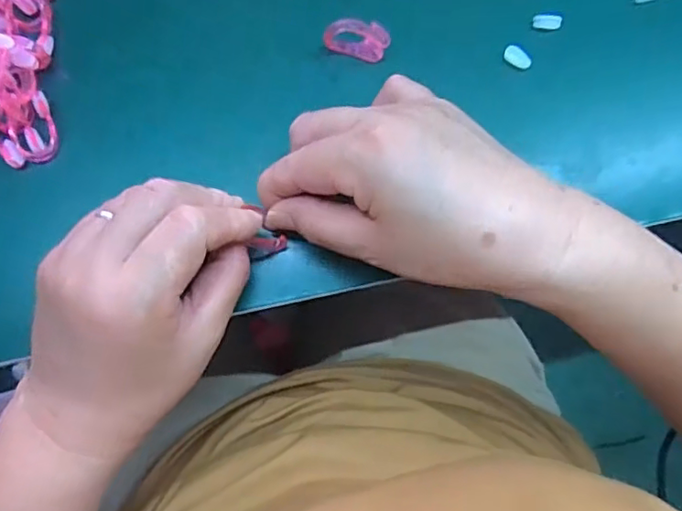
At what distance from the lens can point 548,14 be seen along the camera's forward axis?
13.12 inches

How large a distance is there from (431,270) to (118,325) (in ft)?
0.422

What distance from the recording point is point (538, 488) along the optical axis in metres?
0.210

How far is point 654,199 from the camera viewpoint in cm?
32.7

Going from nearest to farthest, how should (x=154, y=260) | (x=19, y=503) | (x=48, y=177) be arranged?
1. (x=154, y=260)
2. (x=19, y=503)
3. (x=48, y=177)

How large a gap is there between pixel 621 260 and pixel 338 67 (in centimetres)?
18.3

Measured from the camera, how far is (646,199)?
1.071ft

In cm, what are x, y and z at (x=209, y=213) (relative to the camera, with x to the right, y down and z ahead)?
(-5.6, -1.8, 24.1)

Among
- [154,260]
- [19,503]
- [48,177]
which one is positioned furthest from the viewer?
[48,177]

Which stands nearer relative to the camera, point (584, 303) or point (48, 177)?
point (584, 303)

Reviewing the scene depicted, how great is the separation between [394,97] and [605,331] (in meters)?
0.149

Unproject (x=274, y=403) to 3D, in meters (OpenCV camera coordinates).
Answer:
(-0.042, 0.094, 0.359)

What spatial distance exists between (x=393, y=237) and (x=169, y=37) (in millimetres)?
181

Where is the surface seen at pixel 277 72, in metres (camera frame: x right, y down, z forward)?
(-0.035, -0.103, 0.318)

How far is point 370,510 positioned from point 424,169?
0.457 ft

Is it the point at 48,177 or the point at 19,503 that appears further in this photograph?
the point at 48,177

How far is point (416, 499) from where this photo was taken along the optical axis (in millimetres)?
225

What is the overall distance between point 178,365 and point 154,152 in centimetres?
12.3

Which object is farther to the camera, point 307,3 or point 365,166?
point 307,3

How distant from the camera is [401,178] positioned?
0.228m

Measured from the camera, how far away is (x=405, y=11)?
12.73 inches

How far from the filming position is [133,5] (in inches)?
12.54

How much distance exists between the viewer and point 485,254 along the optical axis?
0.231 meters
